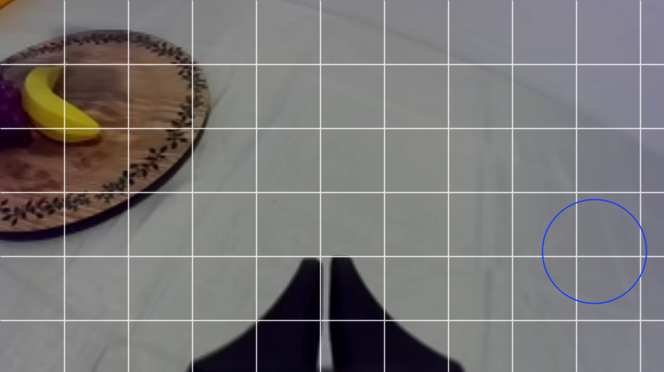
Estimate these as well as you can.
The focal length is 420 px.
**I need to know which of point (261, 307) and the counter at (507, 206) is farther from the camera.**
The counter at (507, 206)

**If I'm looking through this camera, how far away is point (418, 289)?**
Approx. 0.316 m

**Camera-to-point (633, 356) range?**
Approx. 0.296 m

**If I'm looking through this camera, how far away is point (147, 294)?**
Approx. 0.267 m

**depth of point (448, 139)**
Approx. 0.456 m

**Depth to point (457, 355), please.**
Approx. 0.280 m

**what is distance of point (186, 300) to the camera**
Approx. 0.271 m

